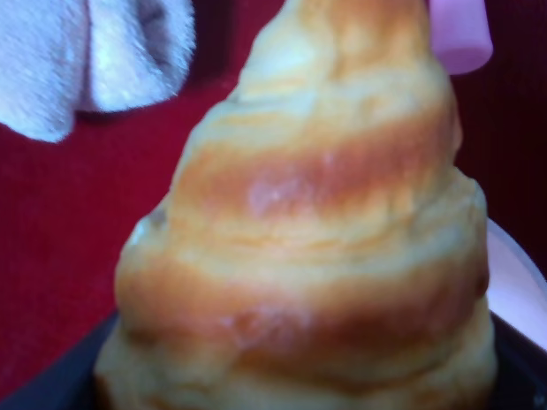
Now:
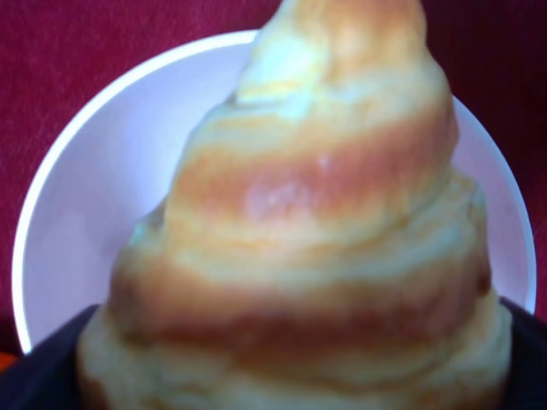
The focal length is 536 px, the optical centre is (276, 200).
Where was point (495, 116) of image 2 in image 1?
[534, 218]
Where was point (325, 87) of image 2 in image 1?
moved
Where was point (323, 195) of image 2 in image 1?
moved
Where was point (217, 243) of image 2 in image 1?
moved
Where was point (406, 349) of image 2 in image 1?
moved
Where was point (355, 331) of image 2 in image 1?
moved
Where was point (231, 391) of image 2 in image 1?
moved
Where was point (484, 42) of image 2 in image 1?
[516, 155]
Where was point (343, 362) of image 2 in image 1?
moved
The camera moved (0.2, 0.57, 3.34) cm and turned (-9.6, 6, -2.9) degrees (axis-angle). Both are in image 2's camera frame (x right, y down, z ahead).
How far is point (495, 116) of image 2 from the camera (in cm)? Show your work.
Match in image 1: (534, 218)
Lens distortion: small
Corrected for the turn = (534, 218) rotated by (9.6, -6, 2.9) degrees = (470, 140)
Disparity in x = 470 - 495 = -25 px
Pixels from centre = 470 - 276 = 194 px
Depth = (focal length * move right - pixels from centre * move ahead) / disparity = (536 * 0.2 - 194 * 3.34) / (-25) = (107.2 - 647.96) / (-25) = -540.76 / (-25) = 21.6 cm
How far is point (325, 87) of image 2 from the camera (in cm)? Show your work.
Match in image 1: it moved, so can't triangulate
Depth: about 8.1 cm
